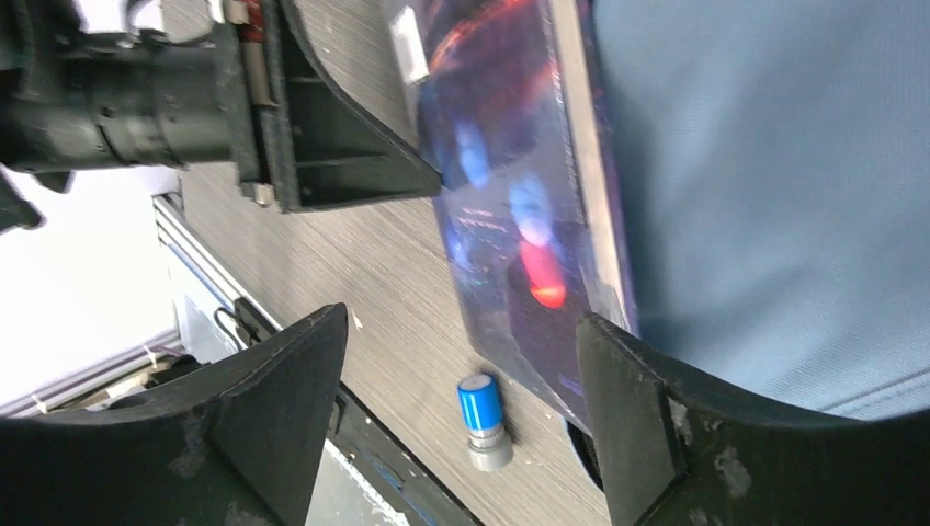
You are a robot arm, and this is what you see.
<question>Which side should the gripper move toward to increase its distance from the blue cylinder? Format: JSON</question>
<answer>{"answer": "left"}</answer>
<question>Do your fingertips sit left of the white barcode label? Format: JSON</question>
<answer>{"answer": false}</answer>
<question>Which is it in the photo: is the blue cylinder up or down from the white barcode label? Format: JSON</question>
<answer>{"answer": "down"}</answer>
